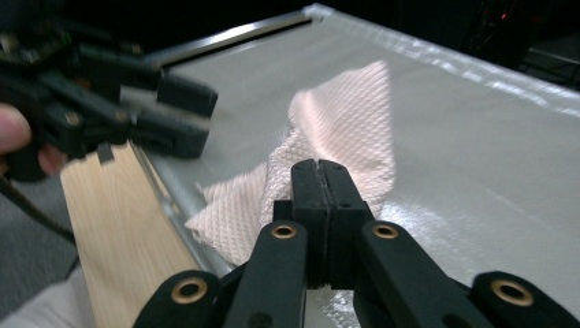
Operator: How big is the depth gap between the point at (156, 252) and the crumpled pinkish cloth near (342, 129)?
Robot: 179mm
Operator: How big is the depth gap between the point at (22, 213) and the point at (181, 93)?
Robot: 908mm
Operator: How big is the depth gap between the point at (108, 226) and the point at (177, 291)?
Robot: 313mm
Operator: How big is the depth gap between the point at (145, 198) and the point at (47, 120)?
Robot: 257mm
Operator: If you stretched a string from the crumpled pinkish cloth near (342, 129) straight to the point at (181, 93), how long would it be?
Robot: 120mm
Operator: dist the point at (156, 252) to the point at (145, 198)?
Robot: 89mm
